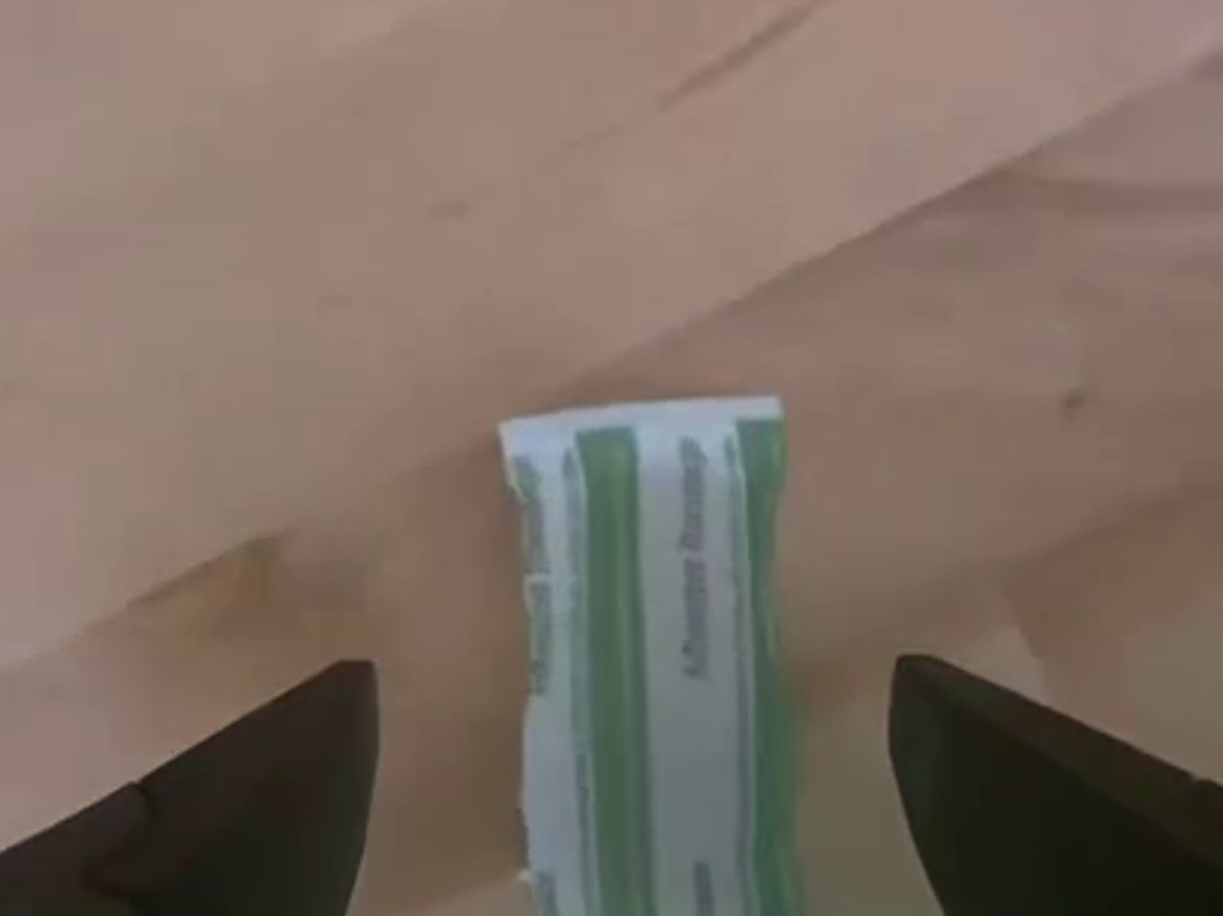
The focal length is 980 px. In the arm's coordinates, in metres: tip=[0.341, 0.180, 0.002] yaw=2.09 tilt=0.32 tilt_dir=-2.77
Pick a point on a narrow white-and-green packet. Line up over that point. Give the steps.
Narrow white-and-green packet: at (656, 707)
Going straight down, the gripper lands at: (637, 677)
Error right in the image ≈ 0.002 m
Error up in the image ≈ -0.004 m
Image right, in the arm's axes = (cos(yaw), sin(yaw)) = (cos(2.09), sin(2.09)) = (-0.496, 0.868)
Image up, in the arm's axes = (-sin(yaw), cos(yaw)) = (-0.868, -0.496)
Move = error right · image right + error up · image up = 0.002 · (-0.496, 0.868) + (-0.004) · (-0.868, -0.496) = (0.002, 0.004) m
New position = tip + move = (0.341, 0.180) + (0.002, 0.004) = (0.343, 0.184) m
Distance to move = √(0.002² + 0.004²) = 0.004 m
Lined up to begin with (within 0.02 m)? 0.004 < 0.02, so yes
